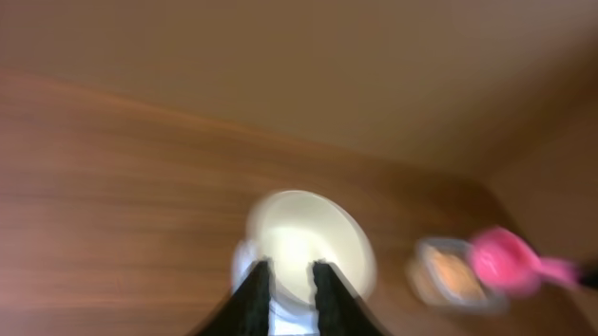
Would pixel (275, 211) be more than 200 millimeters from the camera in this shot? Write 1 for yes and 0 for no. 1
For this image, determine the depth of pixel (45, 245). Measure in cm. That's 35.5 centimeters.
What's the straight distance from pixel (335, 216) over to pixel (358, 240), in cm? Best guess: 4.9 centimeters.
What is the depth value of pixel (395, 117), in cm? The depth is 70.9 centimeters.
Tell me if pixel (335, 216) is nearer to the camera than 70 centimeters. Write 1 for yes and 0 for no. 1
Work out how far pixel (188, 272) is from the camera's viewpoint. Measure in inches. Depth: 15.9 inches.
